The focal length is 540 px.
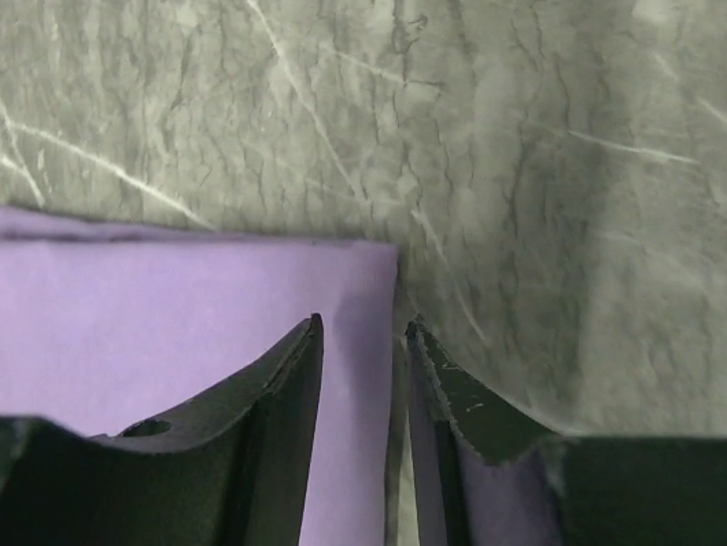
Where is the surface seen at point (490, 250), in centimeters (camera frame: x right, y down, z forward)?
(3.7, -0.7, 15.4)

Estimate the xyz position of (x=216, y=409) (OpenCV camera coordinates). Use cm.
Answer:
(-2.3, 2.1, 8.5)

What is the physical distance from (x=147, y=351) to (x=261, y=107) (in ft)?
0.317

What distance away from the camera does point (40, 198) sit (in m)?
0.258

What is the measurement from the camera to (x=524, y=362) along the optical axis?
15.1 centimetres

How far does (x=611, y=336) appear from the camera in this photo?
13.9 centimetres

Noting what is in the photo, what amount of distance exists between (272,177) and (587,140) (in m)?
0.105

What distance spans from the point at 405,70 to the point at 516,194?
5.3cm

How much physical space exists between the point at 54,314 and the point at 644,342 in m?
0.214

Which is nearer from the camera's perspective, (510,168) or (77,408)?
(510,168)

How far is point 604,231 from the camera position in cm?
13.9

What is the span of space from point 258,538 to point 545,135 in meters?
0.121

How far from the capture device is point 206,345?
183 millimetres

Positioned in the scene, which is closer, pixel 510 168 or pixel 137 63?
pixel 510 168

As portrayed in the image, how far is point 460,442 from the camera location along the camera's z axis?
0.230 ft

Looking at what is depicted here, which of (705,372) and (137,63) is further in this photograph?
(137,63)

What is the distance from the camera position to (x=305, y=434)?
115 mm

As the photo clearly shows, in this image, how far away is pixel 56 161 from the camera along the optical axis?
251 millimetres

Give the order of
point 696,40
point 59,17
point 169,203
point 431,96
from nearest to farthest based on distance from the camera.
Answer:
1. point 696,40
2. point 431,96
3. point 169,203
4. point 59,17

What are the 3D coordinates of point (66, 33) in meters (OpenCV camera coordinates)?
(-0.134, -0.108, 0.245)

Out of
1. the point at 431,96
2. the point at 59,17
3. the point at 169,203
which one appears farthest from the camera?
the point at 59,17

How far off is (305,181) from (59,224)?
0.127 metres

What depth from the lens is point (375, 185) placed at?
172 millimetres
